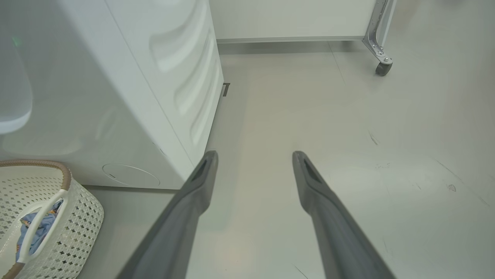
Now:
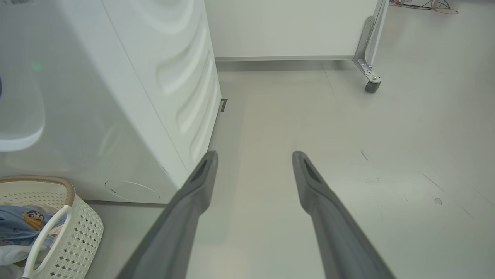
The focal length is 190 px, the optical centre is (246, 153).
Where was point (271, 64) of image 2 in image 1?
[276, 47]
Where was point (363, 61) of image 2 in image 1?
[374, 42]
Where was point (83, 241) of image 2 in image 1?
[82, 226]
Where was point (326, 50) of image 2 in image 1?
[334, 30]
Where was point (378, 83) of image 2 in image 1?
[389, 65]
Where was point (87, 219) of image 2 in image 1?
[86, 204]
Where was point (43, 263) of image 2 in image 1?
[40, 248]
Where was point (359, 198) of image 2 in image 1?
[367, 184]
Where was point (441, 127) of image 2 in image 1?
[456, 111]
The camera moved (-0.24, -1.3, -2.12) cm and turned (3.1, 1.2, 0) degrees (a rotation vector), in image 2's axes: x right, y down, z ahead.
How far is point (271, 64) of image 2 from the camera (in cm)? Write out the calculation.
In image 1: (276, 47)
Lens distortion: small
Without the rotation = (276, 47) rotated by (-3.1, -1.2, 0) degrees = (271, 60)
Shift in y = 60 − 64 = -4 px, too small to triangulate
Depth ≈ 99.6 cm
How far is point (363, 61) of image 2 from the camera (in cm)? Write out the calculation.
In image 1: (374, 42)
Lens distortion: small
Without the rotation = (374, 42) rotated by (-3.1, -1.2, 0) degrees = (365, 57)
Shift in y = 57 − 61 = -4 px, too small to triangulate
Depth ≈ 83.9 cm
